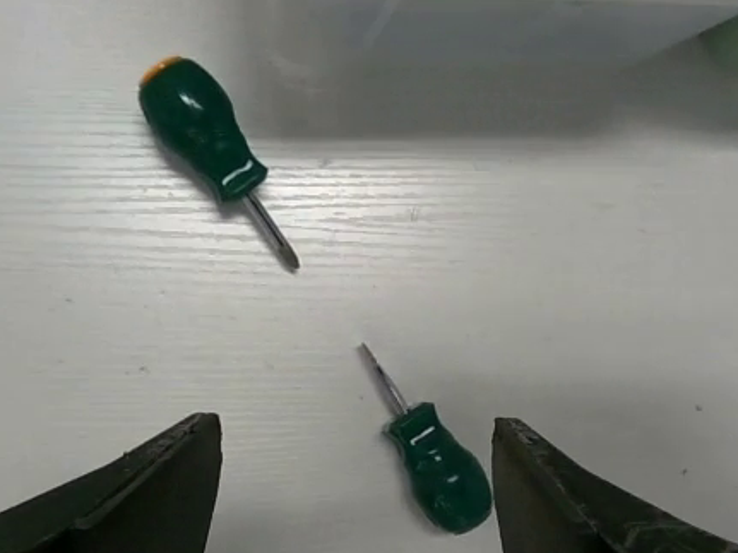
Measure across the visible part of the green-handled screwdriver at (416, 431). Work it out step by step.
True size ~ 9.7 cm
Endpoints: (365, 345), (475, 528)
Apparent size = sqrt((475 - 365)**2 + (528 - 345)**2) = 214 px
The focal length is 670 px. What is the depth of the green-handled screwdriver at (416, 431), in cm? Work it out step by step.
Distance from the camera = focal length * true size / apparent size = 670 * 9.7 / 214 = 30.4 cm
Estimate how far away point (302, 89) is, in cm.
30.7
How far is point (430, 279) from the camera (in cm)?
32.4
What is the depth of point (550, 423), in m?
0.341
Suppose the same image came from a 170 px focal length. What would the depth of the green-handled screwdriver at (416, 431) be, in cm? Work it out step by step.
Distance from the camera = focal length * true size / apparent size = 170 * 9.7 / 214 = 7.7 cm
